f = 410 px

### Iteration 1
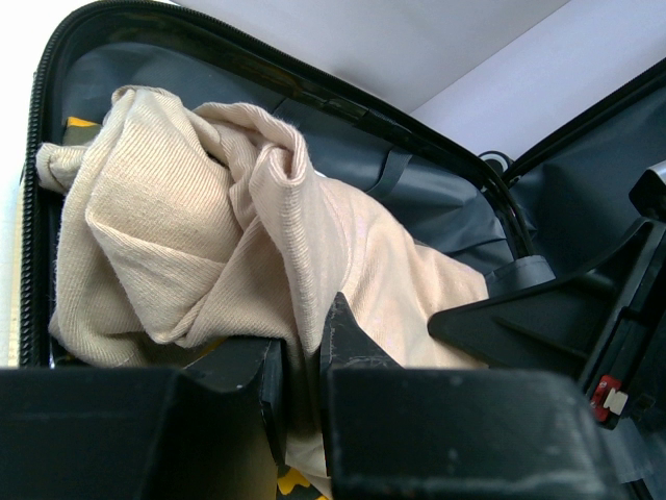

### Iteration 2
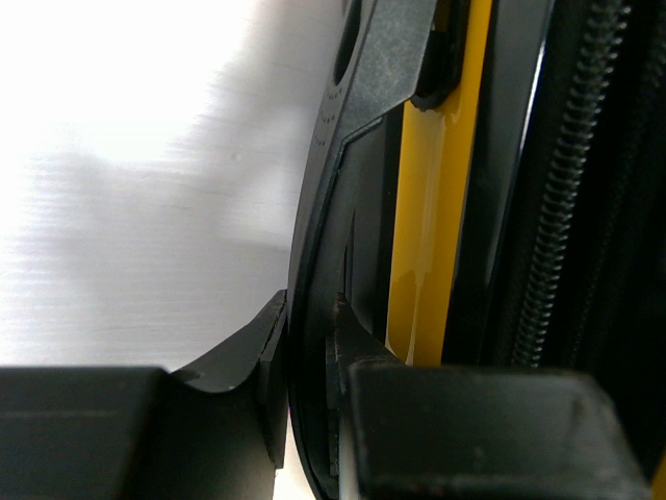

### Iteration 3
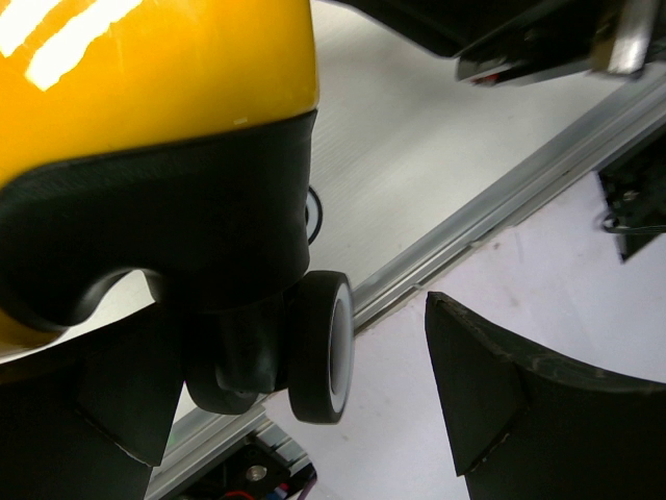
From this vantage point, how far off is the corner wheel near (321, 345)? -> Close to 0.127m.
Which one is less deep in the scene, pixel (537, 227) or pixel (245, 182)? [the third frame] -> Pixel (245, 182), by the look of it.
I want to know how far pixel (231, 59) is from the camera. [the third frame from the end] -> Depth: 0.208m.
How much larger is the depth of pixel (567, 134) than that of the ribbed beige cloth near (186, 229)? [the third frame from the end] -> 0.294m.
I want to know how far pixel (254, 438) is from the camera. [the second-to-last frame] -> Maybe 0.071m.
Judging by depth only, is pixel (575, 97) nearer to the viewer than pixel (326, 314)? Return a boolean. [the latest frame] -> False
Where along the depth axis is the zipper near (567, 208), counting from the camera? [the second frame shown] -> I'd say 0.089m.
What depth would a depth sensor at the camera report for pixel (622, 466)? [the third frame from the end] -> Close to 0.330m.
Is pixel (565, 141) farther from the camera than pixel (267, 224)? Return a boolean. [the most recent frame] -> True
